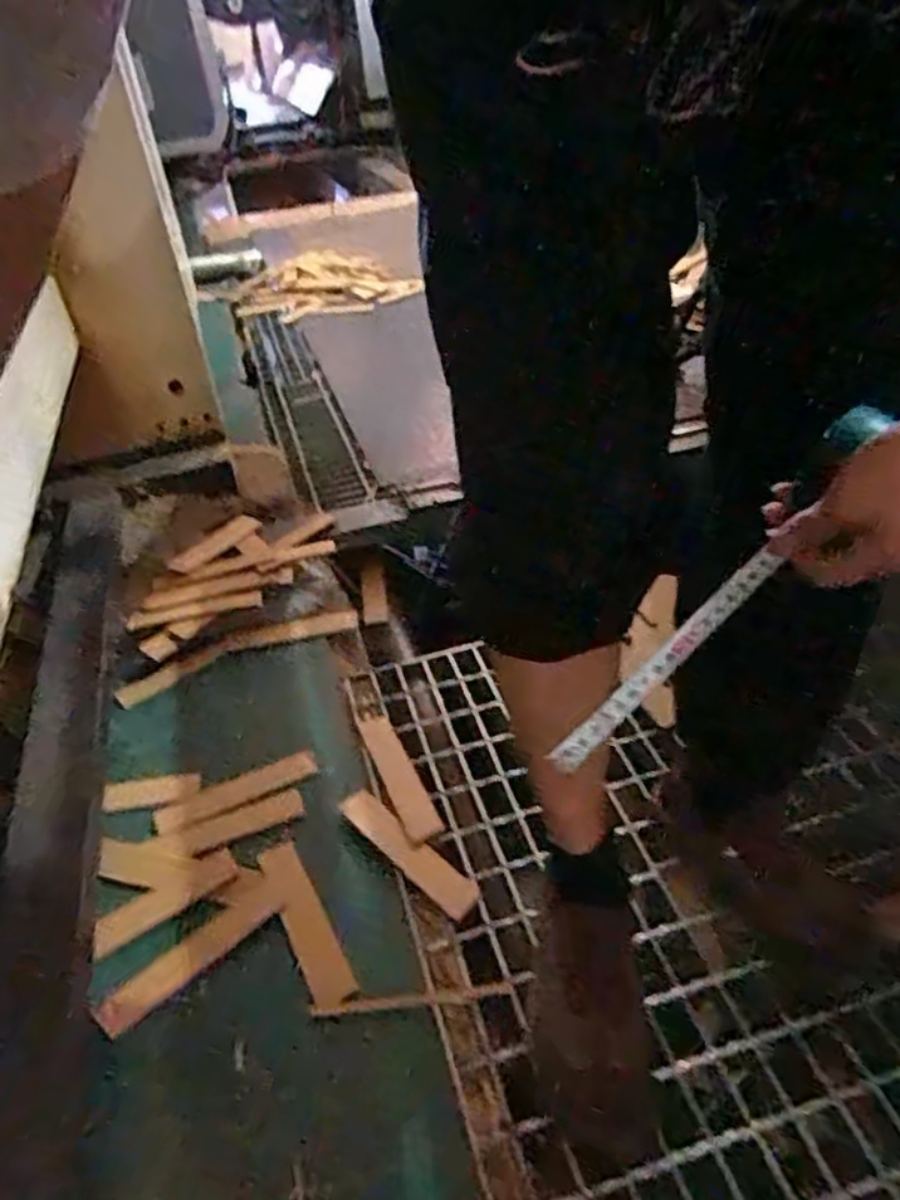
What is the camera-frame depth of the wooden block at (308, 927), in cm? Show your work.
Edges: (275, 844), (339, 1007)
True span parallel to the image plane ≈ 17.5 cm
Apparent span = sqrt((339 - 275)^2 + (1007 - 844)^2) = 175 px
Focal length ≈ 810 px
Depth = focal length * true span / apparent span = 810 * 17.5 / 175 = 81.0 cm
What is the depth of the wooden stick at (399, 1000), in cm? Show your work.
Edges: (309, 1012), (512, 991)
True span parallel to the image plane ≈ 18.6 cm
Apparent span = sqrt((512 - 309)^2 + (1012 - 991)^2) = 204 px
Depth = focal length * true span / apparent span = 810 * 18.6 / 204 = 73.9 cm
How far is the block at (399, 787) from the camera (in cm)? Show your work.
Edges: (366, 717), (430, 840)
True span parallel to the image plane ≈ 16.2 cm
Apparent span = sqrt((430 - 366)^2 + (840 - 717)^2) = 139 px
Depth = focal length * true span / apparent span = 810 * 16.2 / 139 = 94.4 cm
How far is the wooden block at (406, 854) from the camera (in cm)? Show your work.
Edges: (350, 795), (471, 910)
True span parallel to the image plane ≈ 17.7 cm
Apparent span = sqrt((471 - 350)^2 + (910 - 795)^2) = 167 px
Depth = focal length * true span / apparent span = 810 * 17.7 / 167 = 85.9 cm
